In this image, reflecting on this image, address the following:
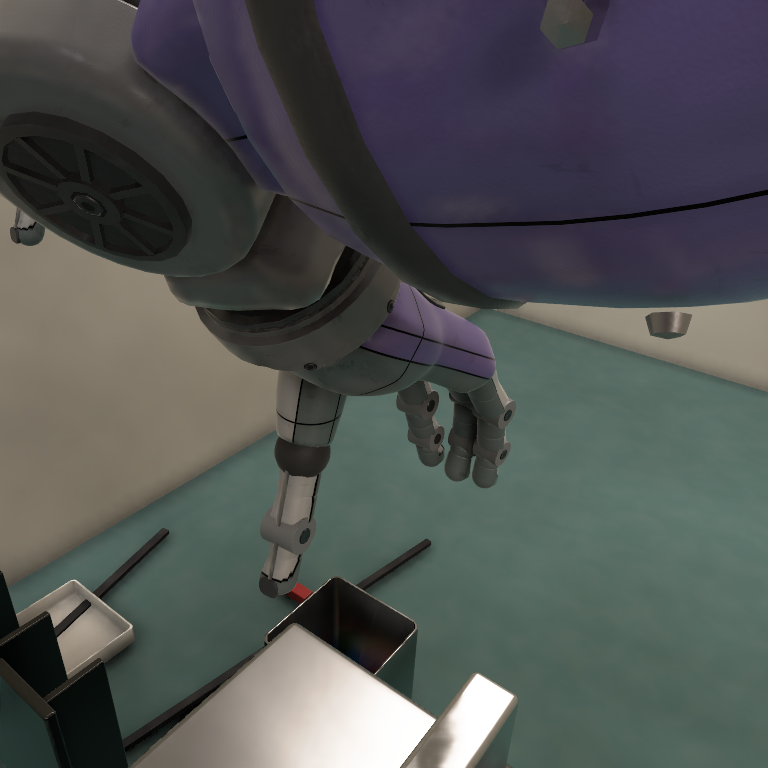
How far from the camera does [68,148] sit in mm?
132

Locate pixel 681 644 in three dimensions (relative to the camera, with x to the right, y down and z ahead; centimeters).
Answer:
(38.6, 33.8, 90.6)

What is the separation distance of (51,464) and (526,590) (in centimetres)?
67.4

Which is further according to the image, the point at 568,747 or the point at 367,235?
the point at 568,747

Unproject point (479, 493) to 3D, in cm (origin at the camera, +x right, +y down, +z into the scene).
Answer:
(16.0, 18.3, 116.6)

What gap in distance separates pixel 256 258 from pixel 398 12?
0.333 ft

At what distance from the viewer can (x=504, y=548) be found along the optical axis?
105.2cm

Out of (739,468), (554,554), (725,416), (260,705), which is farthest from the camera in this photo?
(725,416)

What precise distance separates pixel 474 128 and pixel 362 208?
2.1cm

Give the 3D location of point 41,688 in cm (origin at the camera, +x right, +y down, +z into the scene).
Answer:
(-32.7, 29.1, 66.7)

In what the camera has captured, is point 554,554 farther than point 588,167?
Yes

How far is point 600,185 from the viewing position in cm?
7.3

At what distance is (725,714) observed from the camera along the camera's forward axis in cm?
81.8

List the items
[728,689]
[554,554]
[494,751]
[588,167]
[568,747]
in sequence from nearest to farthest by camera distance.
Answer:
1. [588,167]
2. [494,751]
3. [568,747]
4. [728,689]
5. [554,554]

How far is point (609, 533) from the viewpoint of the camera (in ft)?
3.577

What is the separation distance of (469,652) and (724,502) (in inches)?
22.12

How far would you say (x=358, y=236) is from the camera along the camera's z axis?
9.7cm

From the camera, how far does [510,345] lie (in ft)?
5.475

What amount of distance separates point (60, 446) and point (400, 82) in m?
0.981

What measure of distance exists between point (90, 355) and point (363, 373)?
816mm

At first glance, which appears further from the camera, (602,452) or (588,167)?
(602,452)

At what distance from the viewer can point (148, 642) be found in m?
0.878

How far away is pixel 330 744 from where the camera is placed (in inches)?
16.42
